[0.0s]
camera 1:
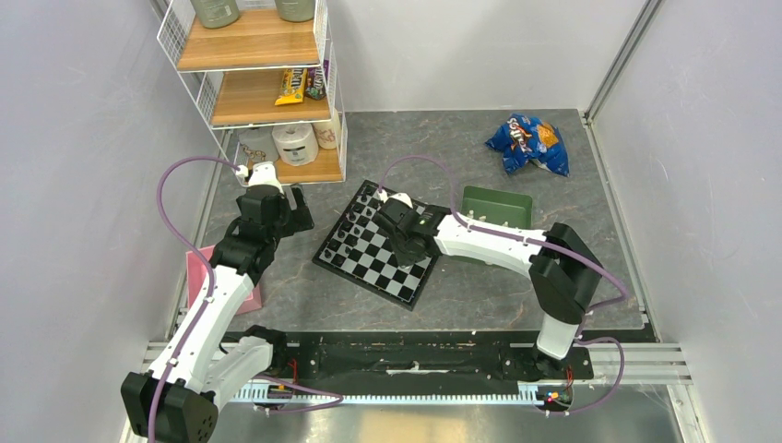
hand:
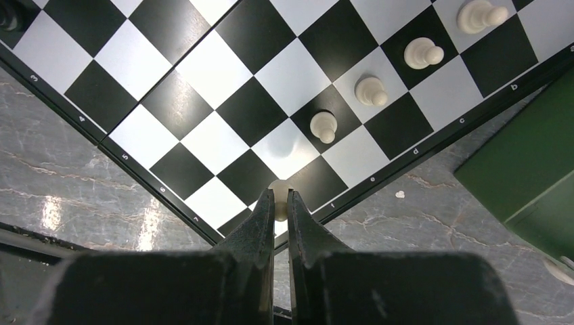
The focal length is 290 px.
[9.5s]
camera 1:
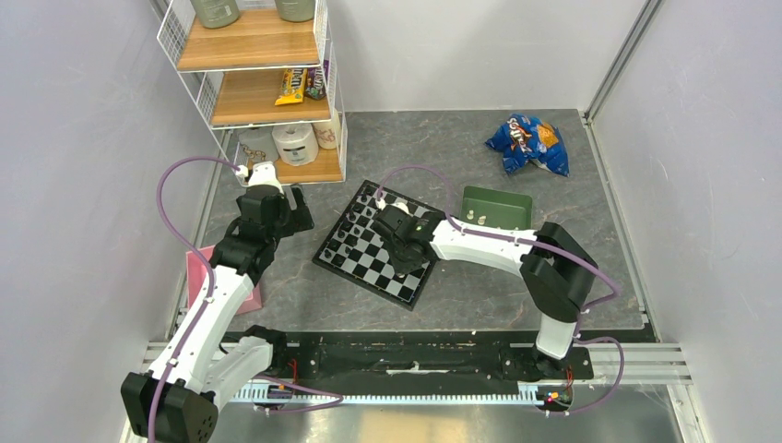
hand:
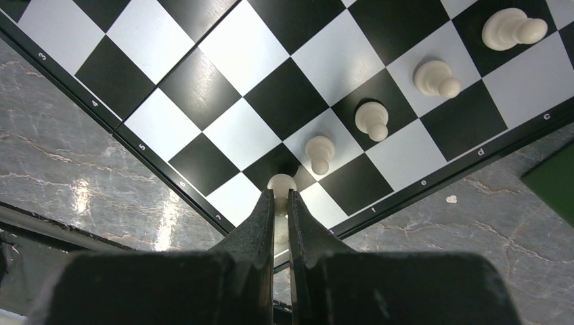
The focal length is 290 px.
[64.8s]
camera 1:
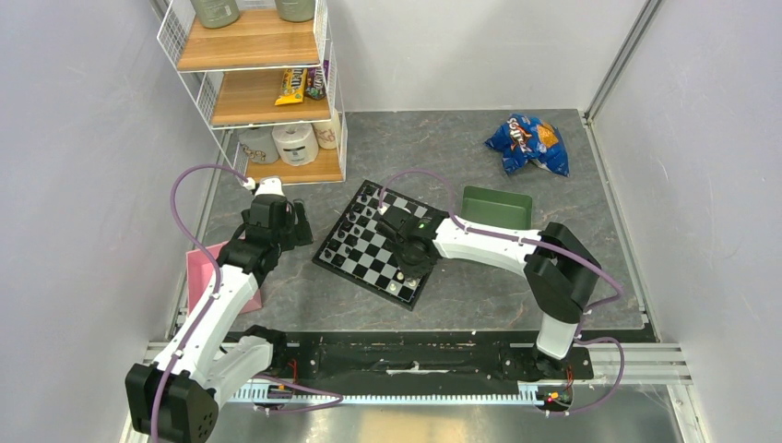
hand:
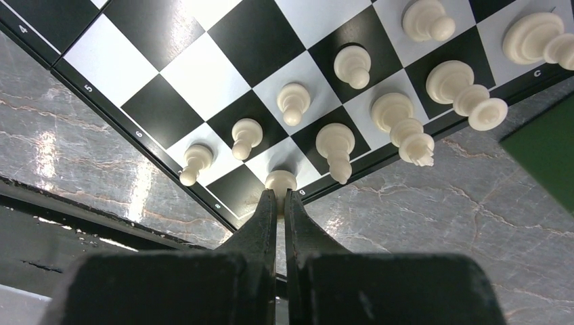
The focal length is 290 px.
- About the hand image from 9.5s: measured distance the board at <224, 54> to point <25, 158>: 17.2 centimetres.
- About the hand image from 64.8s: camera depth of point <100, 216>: 22.5 centimetres.
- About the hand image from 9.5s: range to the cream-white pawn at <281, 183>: 15.5 centimetres.
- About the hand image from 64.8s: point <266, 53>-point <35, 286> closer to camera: Point <266, 53>.
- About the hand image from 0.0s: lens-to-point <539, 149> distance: 15.9 centimetres.
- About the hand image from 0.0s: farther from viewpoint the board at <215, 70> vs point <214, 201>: Point <214, 201>.
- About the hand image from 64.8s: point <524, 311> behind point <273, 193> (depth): 13.0 centimetres.
